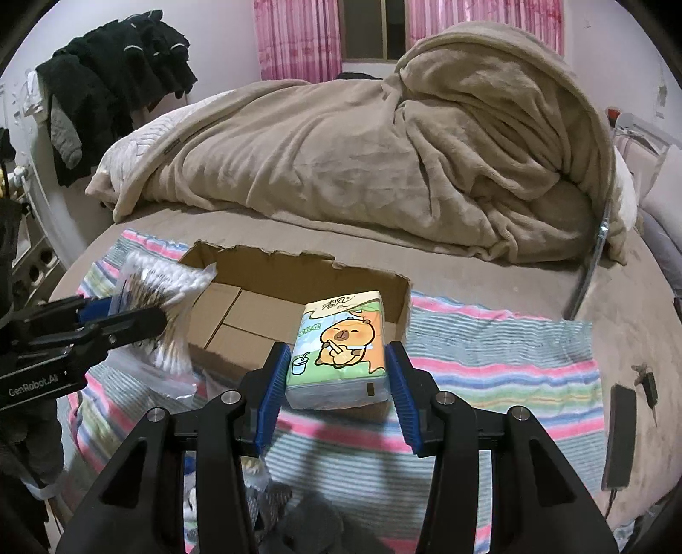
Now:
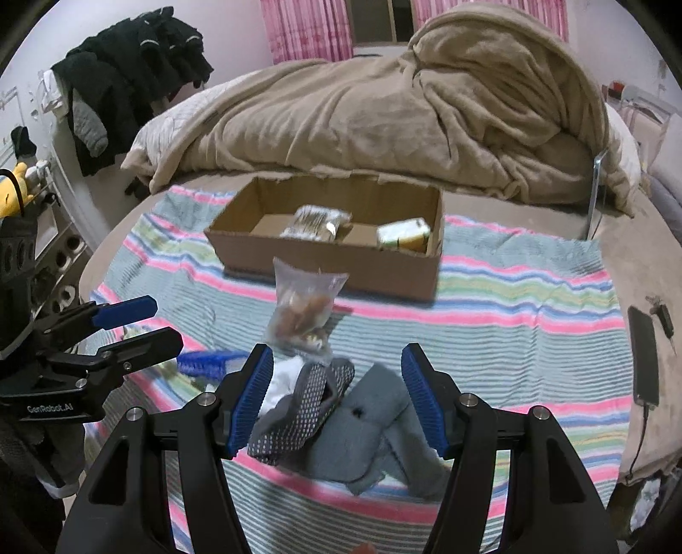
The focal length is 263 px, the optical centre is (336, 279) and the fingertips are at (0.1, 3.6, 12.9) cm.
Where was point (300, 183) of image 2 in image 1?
[245, 255]
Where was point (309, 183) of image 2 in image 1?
[255, 256]
